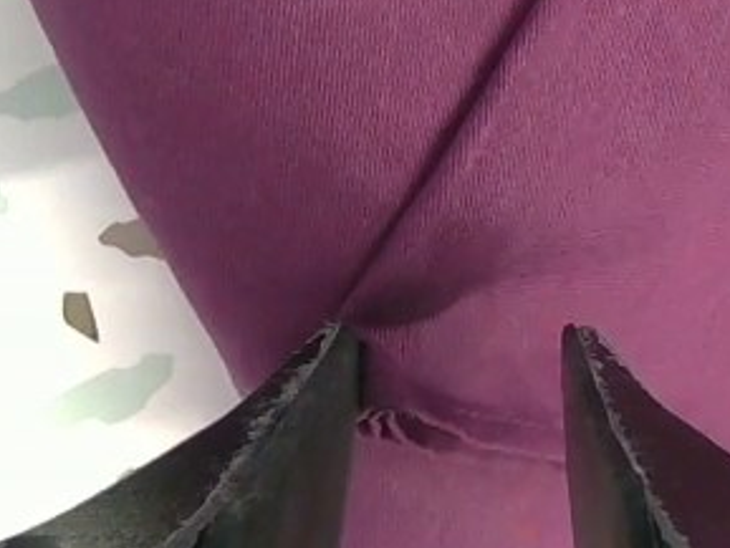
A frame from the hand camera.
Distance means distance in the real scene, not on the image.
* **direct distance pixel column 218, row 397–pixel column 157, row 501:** 137 mm
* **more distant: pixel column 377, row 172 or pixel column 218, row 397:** pixel column 218, row 397
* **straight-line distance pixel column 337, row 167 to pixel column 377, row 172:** 6 mm
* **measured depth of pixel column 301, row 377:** 121 mm
